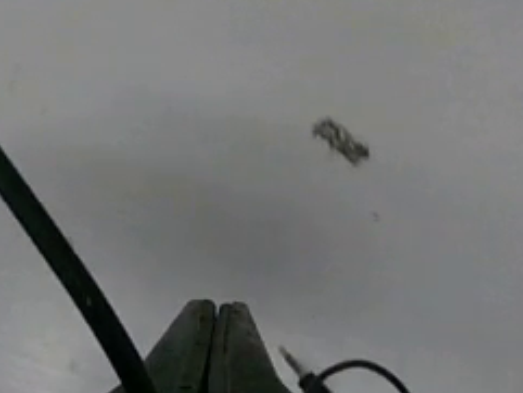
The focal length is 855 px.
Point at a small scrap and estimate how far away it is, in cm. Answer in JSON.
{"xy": [341, 142], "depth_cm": 37.8}
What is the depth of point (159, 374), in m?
0.107
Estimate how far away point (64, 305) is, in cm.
37.9
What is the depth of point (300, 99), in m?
0.391
